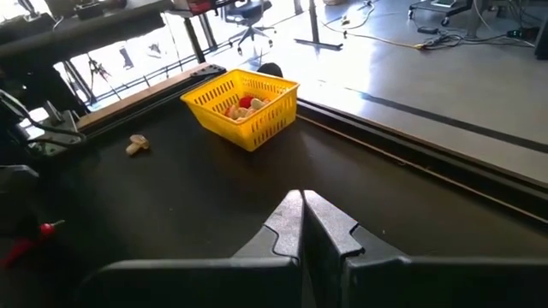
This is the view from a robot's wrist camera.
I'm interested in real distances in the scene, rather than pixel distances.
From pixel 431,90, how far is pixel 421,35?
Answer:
3.7 ft
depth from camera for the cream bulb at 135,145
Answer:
1.4 ft
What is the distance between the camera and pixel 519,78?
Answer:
6.1 ft
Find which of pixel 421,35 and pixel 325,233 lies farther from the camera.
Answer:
pixel 421,35
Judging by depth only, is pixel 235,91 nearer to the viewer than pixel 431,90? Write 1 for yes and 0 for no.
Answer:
1
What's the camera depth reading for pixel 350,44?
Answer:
9.9 ft
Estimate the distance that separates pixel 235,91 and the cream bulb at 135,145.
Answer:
0.6 ft
